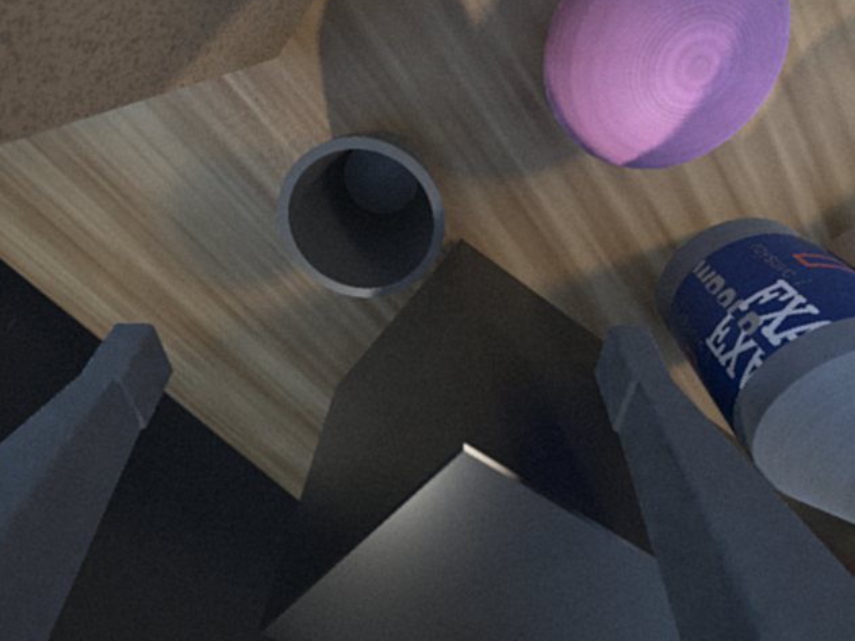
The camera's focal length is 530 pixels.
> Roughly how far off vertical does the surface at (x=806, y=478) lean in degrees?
32
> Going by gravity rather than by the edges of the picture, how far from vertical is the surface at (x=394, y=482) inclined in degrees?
0
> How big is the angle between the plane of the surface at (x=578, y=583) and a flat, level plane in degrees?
0
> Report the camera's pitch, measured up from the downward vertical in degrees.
31
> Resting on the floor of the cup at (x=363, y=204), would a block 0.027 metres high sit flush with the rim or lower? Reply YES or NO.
YES.
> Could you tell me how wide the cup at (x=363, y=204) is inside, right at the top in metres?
0.040
